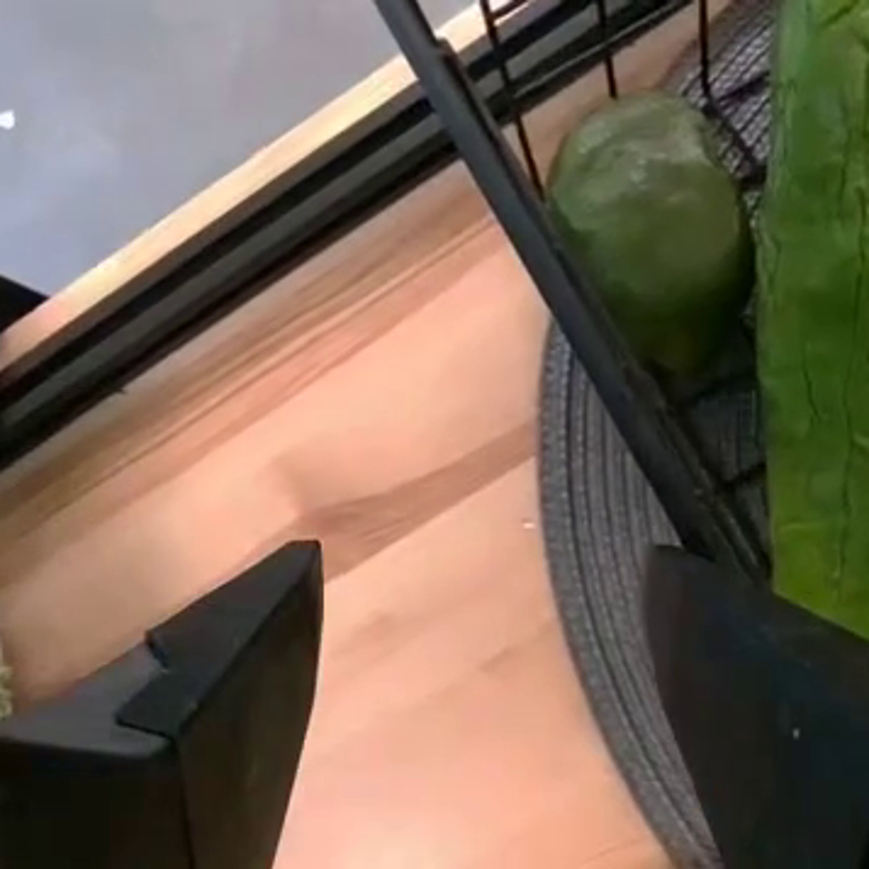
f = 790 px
(1) After rotating the frame by 180°, which direction from the cucumber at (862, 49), right or left, would you look to find the green fruit at (651, 220)?
Solution: right
(2) Sweeping a sheet leftward across the whole view, which ends up covered first: the green fruit at (651, 220) or the cucumber?
Solution: the cucumber
(3) Treating the image as a 2D array with row 0 at the bottom, is the green fruit at (651, 220) in a higher-numbered row than the cucumber?
Solution: no
